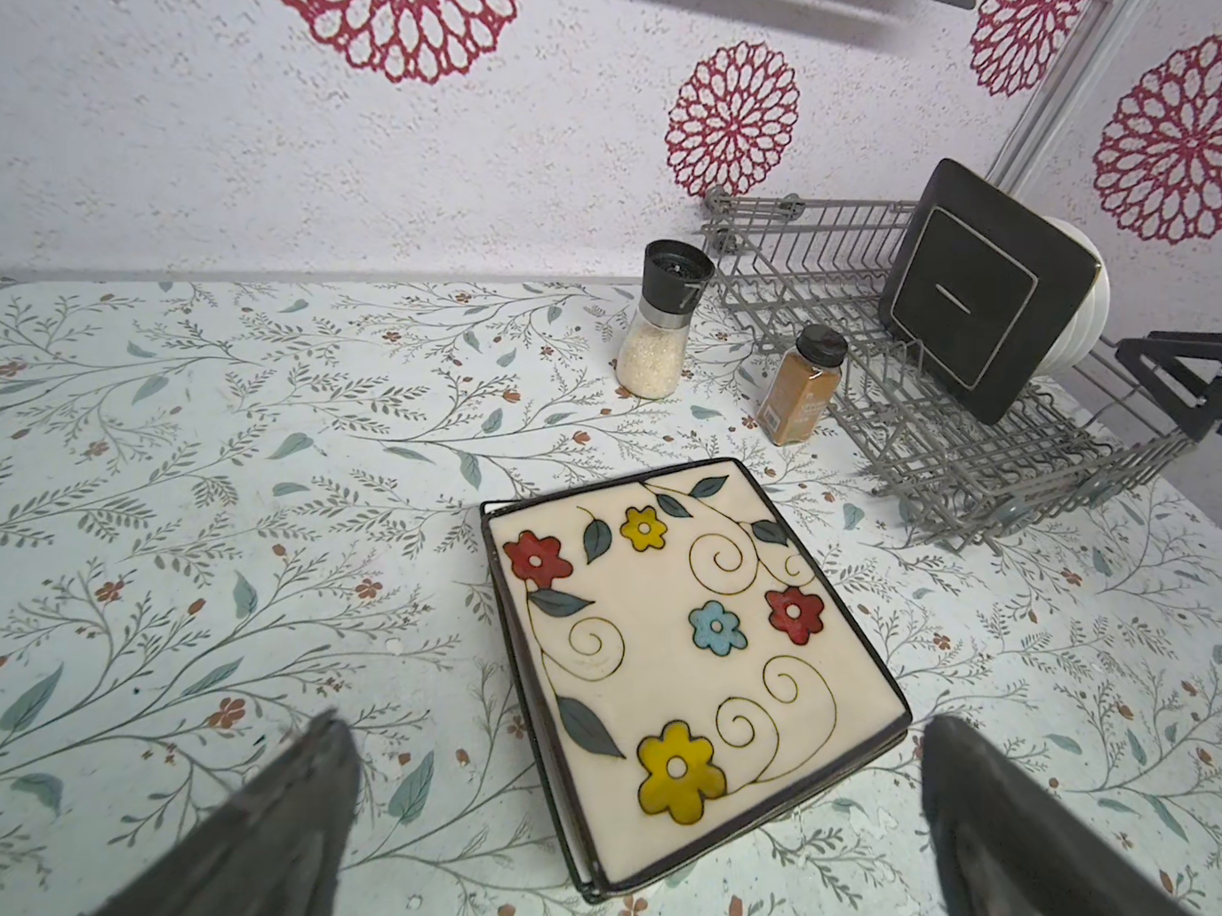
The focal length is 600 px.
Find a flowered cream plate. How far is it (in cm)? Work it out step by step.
Location: (712, 695)
Edges: (645, 473), (751, 827)
Size in pixels = √((751 − 645)² + (827 − 473)²) = 370 px
Actual size ≈ 21.8 cm
Depth = focal length × actual size / size in pixels = 600 × 21.8 / 370 = 35.4 cm
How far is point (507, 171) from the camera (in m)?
0.64
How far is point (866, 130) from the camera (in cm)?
76.8
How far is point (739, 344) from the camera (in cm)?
68.2
